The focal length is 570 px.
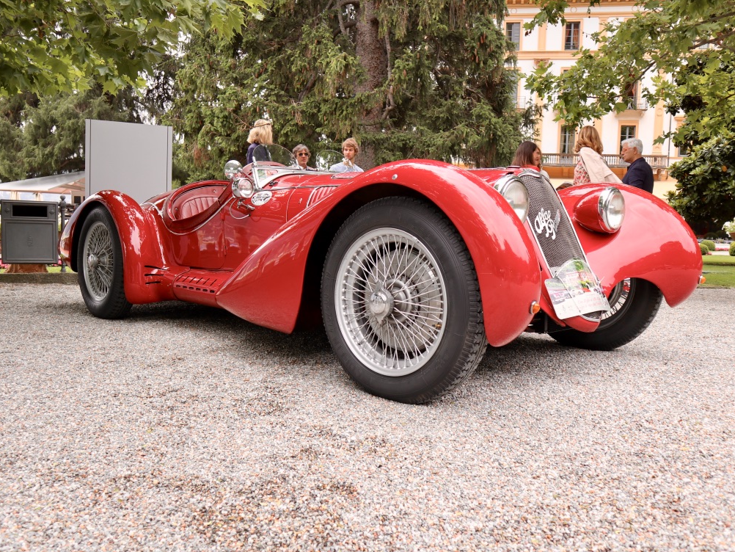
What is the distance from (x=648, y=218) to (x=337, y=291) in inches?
77.5

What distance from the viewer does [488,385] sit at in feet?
9.42

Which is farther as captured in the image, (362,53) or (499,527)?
(362,53)

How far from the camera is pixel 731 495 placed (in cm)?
177

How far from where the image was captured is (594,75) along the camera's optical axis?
8.54 metres

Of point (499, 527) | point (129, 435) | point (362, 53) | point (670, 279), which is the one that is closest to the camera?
point (499, 527)

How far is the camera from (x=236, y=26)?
4.96 metres

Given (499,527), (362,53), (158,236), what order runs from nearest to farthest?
1. (499,527)
2. (158,236)
3. (362,53)

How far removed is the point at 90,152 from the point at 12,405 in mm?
6916

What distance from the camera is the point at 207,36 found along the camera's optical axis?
48.5 feet

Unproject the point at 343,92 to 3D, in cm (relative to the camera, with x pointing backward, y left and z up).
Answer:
(-1357, 57, 434)

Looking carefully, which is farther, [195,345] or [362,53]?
[362,53]

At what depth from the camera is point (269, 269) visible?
10.0ft

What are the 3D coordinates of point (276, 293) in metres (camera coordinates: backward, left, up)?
(-3.03, 0.48, -0.10)

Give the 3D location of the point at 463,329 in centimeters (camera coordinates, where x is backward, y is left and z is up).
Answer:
(-232, -39, -22)

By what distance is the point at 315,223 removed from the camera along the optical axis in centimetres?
287

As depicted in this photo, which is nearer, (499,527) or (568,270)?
(499,527)

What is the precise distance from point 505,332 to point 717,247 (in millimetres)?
28376

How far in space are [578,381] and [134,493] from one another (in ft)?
7.31

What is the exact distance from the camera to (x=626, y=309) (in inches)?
143

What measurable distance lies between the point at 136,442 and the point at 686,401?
2.43m

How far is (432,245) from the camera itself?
8.02 ft

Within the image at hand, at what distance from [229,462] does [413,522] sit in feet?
2.27
